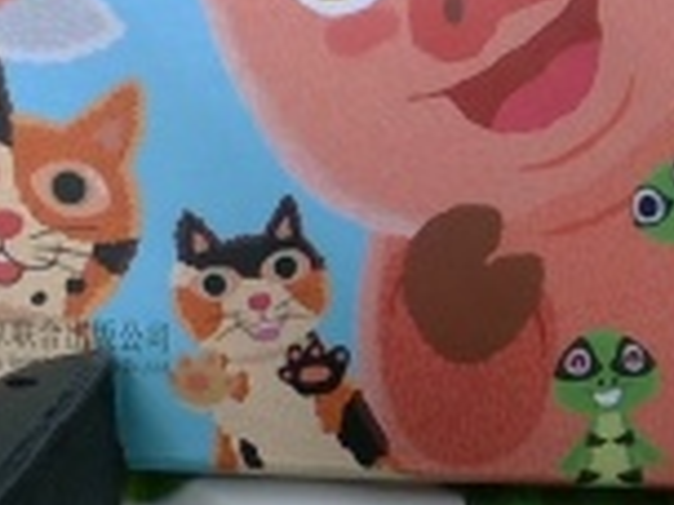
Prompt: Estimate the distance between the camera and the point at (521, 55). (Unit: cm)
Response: 8.3 cm

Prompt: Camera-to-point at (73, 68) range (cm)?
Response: 8.5 cm

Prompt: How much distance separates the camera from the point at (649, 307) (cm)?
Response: 8.5 cm

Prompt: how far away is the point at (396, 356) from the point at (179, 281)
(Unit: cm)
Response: 2.1 cm

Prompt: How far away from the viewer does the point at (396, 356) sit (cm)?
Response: 8.7 cm

